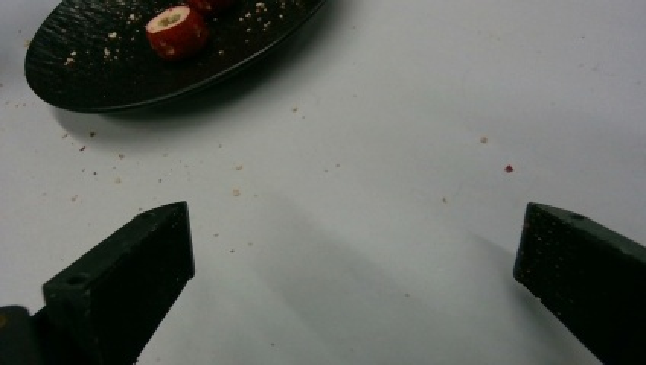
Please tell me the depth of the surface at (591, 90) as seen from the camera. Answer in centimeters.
13.1 cm
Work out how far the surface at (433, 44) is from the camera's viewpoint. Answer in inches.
6.5 in
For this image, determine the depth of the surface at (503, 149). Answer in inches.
4.9 in
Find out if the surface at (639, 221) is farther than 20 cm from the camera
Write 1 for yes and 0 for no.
0
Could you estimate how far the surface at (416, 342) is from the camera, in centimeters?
9.8 cm
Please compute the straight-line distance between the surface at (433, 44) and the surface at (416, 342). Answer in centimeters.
13.8 cm
